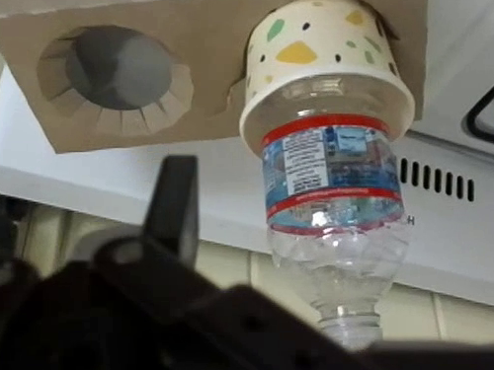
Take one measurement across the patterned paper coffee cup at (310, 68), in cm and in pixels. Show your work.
Physical size ≈ 6.9 cm
Opposite edges: (247, 75), (394, 60)
Apparent size = sqrt((394 - 247)^2 + (75 - 60)^2) = 148 px
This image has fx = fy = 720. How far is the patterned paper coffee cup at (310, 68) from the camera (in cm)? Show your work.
Distance from the camera = focal length * physical size / apparent size = 720 * 6.9 / 148 = 33.6 cm
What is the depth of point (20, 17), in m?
0.351
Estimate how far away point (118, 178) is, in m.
0.496
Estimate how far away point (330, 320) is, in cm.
31.4
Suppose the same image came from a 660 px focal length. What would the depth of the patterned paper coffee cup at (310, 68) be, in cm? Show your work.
Distance from the camera = focal length * physical size / apparent size = 660 * 6.9 / 148 = 30.8 cm
